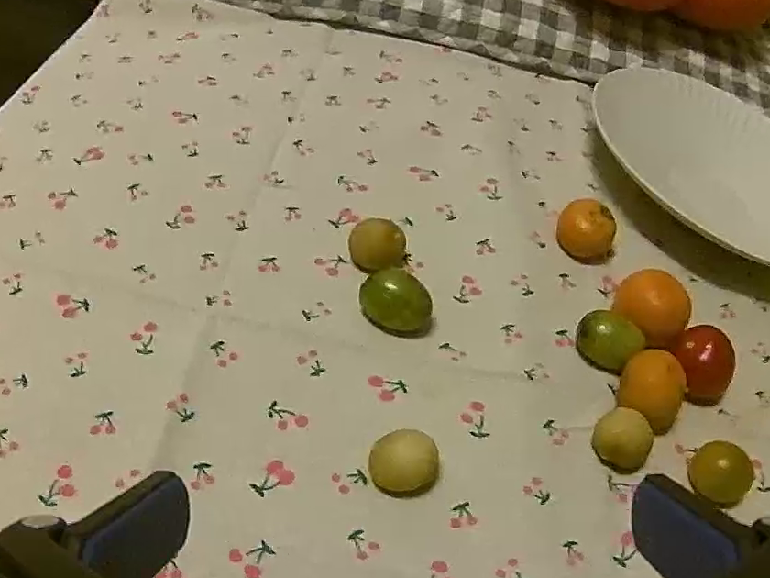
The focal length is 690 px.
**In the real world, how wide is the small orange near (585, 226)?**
Looks like 1.3in.

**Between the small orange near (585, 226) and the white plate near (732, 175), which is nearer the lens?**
The small orange sits closer.

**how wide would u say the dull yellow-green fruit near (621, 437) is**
About 1.1in.

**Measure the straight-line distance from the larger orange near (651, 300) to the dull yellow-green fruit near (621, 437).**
My estimate is 3.3in.

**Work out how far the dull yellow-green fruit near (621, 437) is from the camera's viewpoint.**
It's roughly 11.3in from the lens.

